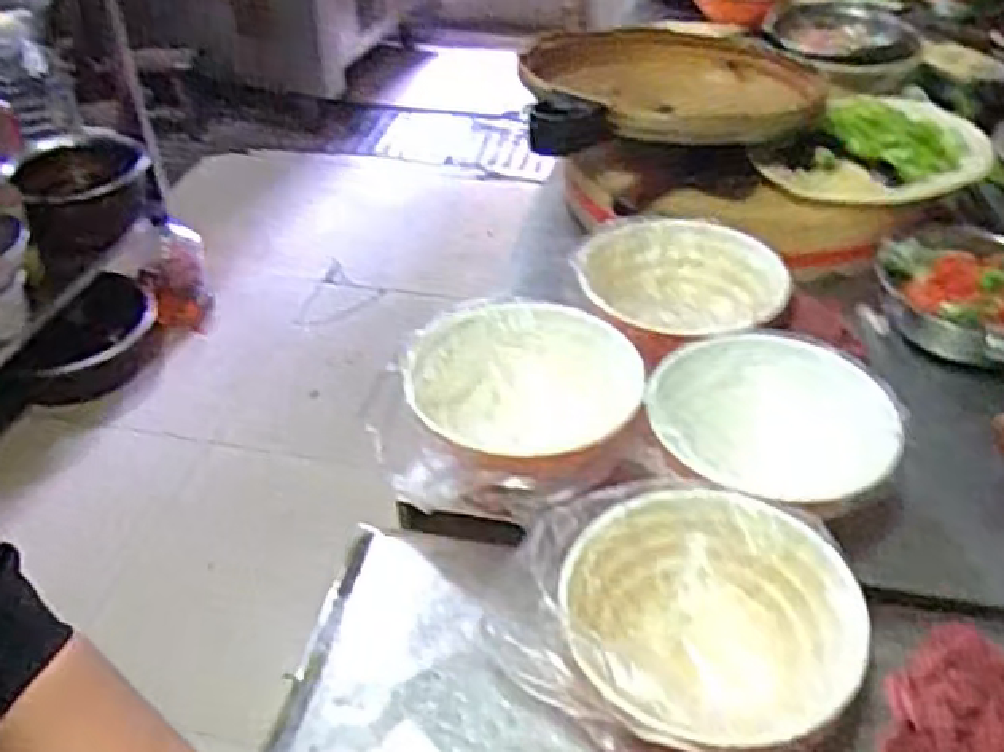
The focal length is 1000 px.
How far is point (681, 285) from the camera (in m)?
0.879
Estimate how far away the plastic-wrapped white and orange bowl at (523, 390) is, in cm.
81.5
